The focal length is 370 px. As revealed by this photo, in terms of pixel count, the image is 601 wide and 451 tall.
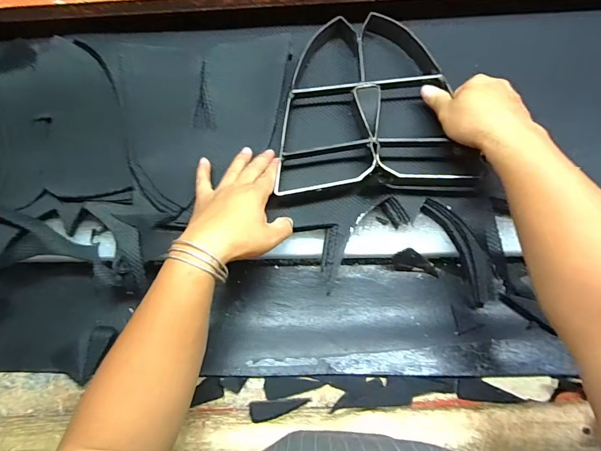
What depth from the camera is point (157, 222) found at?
1.389 ft

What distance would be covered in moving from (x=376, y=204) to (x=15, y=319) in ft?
1.573

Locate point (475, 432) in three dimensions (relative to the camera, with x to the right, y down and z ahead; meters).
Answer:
(0.178, 0.213, 0.394)

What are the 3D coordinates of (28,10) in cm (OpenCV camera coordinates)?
(-36.0, -28.4, 45.3)

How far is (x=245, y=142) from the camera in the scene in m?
0.467

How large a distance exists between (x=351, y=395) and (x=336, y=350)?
0.052 m

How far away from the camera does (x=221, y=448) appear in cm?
37.8

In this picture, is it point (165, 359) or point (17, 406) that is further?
point (17, 406)

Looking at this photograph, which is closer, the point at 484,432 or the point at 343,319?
the point at 484,432

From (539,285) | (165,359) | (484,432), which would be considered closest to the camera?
(165,359)

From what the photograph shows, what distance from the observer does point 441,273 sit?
0.492 meters

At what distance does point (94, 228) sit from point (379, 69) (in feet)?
1.418

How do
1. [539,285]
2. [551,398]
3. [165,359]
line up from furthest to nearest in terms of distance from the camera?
[551,398], [539,285], [165,359]

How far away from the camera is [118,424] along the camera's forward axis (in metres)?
0.287

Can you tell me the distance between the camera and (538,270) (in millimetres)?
347

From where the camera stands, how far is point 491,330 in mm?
460

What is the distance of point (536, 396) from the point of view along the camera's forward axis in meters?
0.432

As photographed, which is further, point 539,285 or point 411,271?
point 411,271

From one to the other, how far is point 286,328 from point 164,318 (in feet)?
0.593

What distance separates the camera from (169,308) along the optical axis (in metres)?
0.321

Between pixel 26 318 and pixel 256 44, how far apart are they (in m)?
0.463

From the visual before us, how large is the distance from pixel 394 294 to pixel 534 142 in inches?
9.02

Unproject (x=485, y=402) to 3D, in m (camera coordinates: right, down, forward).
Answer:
(0.205, 0.198, 0.429)
